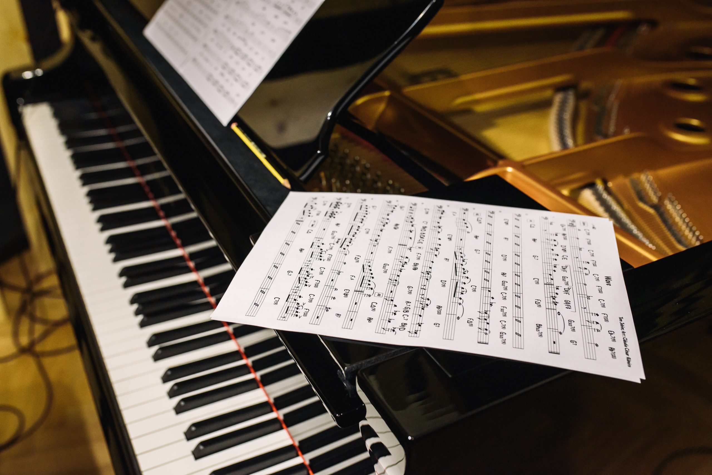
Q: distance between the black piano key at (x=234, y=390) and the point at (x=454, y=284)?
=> Roughly 192mm
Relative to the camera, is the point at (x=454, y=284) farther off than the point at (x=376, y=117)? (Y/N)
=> N
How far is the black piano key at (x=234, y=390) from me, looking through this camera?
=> Roughly 532mm
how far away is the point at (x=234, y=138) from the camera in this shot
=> Roughly 580mm
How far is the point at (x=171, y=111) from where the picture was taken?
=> Roughly 634mm
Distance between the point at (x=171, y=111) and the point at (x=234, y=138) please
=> Roughly 85mm
